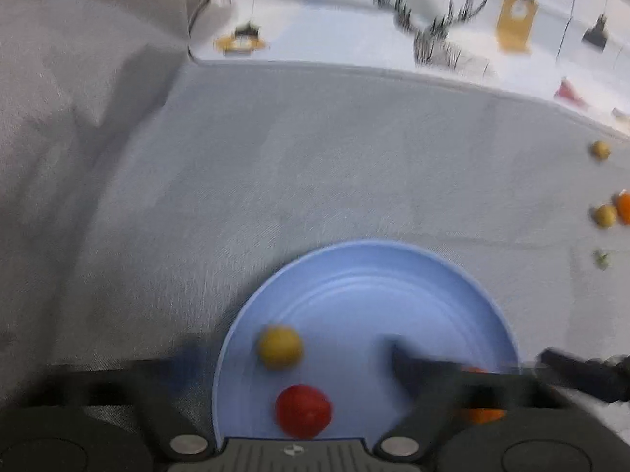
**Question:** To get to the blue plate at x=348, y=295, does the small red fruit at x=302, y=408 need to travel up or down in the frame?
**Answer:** up

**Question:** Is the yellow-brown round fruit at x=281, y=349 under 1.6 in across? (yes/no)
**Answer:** yes

